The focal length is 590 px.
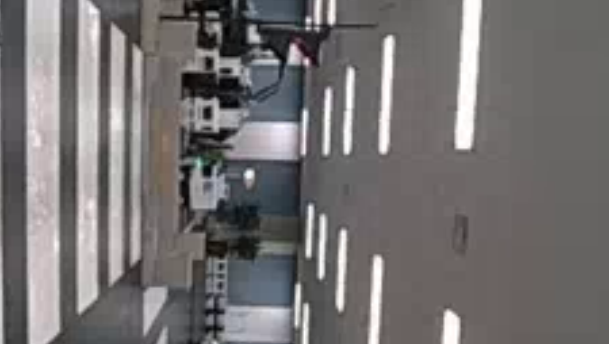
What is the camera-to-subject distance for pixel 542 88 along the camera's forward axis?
3298mm

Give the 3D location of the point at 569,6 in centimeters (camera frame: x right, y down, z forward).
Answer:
(125.4, -78.7, 308.8)

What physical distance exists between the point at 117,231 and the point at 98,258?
2.187ft

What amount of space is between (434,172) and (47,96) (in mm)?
3049

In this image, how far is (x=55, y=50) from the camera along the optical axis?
340.3cm

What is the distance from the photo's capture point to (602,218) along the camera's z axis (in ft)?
8.798

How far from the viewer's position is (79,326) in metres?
3.957

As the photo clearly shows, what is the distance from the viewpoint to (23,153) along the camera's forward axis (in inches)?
114.18

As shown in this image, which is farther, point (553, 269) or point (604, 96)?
point (553, 269)

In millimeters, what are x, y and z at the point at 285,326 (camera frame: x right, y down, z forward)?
(-501, 3909, 14701)

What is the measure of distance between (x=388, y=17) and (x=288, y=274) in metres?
9.223

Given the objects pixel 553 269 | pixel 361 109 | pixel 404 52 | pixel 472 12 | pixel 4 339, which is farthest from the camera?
pixel 361 109

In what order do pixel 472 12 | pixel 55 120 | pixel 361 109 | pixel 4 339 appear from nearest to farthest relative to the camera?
1. pixel 4 339
2. pixel 55 120
3. pixel 472 12
4. pixel 361 109

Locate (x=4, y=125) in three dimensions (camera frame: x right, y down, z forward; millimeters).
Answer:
(-1443, -228, 2670)

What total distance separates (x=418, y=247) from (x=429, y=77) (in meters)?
1.462

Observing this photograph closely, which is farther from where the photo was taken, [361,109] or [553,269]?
[361,109]

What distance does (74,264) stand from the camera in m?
3.797

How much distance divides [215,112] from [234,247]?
6.000 m

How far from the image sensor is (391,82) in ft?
21.325

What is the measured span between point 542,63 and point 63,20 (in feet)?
9.061

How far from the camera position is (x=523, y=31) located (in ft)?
11.682

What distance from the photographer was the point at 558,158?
308.0 centimetres

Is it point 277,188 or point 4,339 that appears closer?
point 4,339
